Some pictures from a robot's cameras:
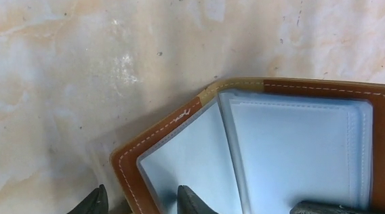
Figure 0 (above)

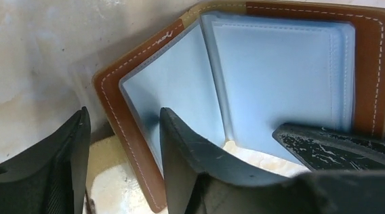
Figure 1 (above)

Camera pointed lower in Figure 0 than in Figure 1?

No.

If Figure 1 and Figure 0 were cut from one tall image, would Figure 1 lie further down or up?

Down.

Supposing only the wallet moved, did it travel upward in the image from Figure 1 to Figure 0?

No.

